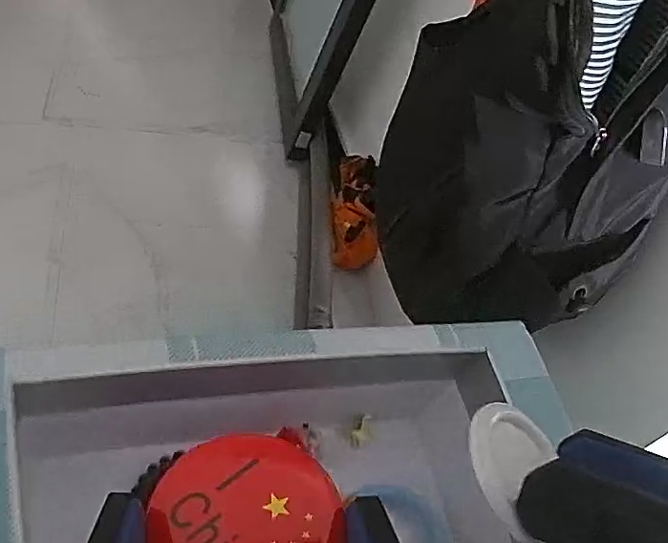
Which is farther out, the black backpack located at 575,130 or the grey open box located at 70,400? The black backpack.
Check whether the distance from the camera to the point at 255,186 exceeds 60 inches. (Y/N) N.
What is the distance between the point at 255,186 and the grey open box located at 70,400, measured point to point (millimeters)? About 872 millimeters.
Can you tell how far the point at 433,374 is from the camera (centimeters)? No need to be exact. About 24 centimeters.
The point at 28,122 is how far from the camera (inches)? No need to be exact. About 37 inches.
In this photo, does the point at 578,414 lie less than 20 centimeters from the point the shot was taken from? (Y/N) N.
